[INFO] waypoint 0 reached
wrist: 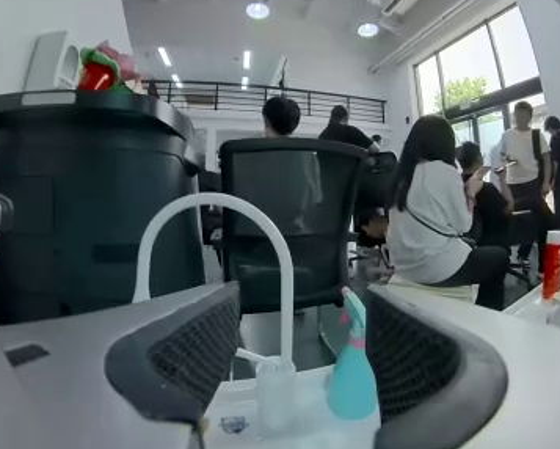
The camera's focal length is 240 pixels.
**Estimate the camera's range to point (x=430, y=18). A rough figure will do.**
3.4 m

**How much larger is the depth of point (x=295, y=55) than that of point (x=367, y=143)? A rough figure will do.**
3.4 m

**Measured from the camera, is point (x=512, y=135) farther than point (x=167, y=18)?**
no

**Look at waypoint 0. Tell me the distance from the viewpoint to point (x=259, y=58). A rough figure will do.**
5.3 m

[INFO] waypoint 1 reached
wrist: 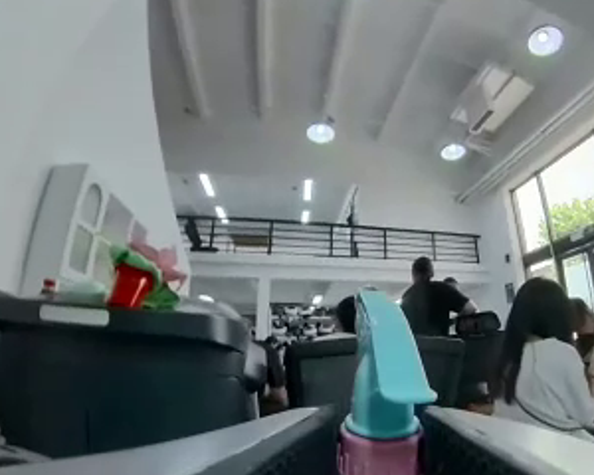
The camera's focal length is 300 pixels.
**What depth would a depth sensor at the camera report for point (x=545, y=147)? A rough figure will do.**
4.4 m

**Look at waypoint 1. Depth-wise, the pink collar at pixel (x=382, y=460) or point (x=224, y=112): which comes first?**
the pink collar at pixel (x=382, y=460)

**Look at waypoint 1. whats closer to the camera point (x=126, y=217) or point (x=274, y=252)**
point (x=126, y=217)

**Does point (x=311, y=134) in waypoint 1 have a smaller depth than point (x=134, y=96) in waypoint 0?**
no

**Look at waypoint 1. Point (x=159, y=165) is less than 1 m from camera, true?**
no

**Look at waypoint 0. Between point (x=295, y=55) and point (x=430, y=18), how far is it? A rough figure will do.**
3.6 m

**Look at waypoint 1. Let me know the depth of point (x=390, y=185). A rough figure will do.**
6.7 m

